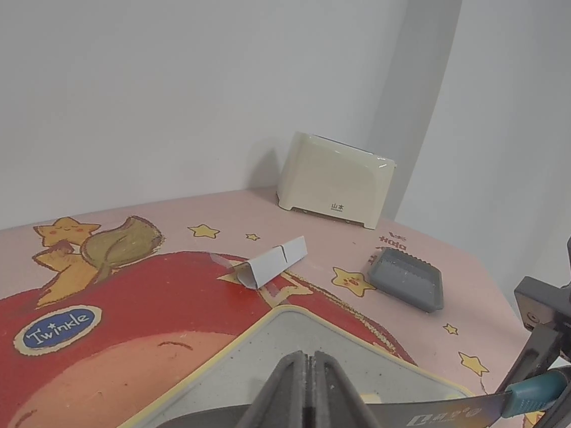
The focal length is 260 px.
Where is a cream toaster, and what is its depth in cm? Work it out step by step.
Location: (335, 181)
Endpoints: (283, 167), (385, 199)
Size in pixels = √((385 - 283)² + (199 - 167)²) = 107 px
Physical size ≈ 22.9 cm
Distance = focal length × physical size / size in pixels = 260 × 22.9 / 107 = 55.6 cm
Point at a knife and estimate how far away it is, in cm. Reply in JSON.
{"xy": [421, 422], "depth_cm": 8.6}
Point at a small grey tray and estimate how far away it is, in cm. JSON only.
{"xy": [405, 279], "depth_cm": 35.8}
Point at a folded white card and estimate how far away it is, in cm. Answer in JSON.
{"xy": [271, 263], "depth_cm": 27.1}
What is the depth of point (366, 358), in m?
0.195
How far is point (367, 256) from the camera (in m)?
0.418
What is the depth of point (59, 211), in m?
0.241
